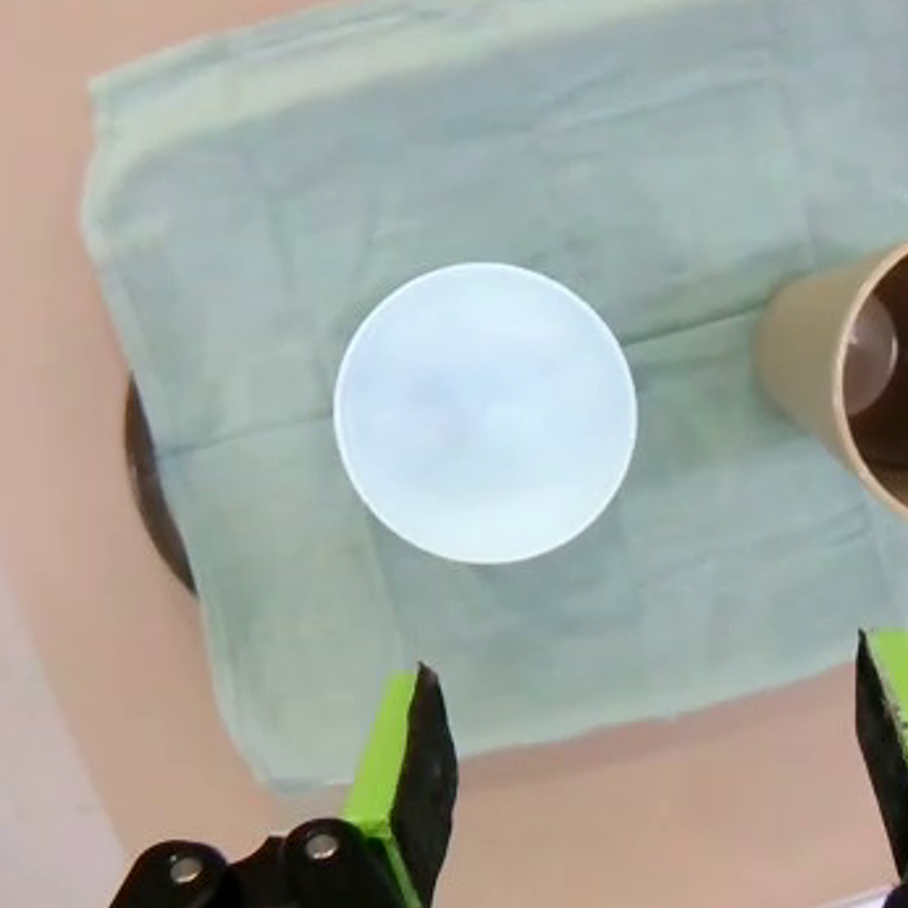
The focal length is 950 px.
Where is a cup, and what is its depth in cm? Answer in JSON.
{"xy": [901, 360], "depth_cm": 40.4}
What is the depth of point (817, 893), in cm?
45.0
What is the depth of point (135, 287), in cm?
36.6
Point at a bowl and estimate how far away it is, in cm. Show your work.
Pixel: (486, 389)
Endpoints: (334, 413), (636, 413)
Apparent size = 636 − 334 = 302 px
Actual size ≈ 11.8 cm
Depth = focal length × actual size / apparent size = 950 × 11.8 / 302 = 37.1 cm
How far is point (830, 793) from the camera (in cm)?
44.8
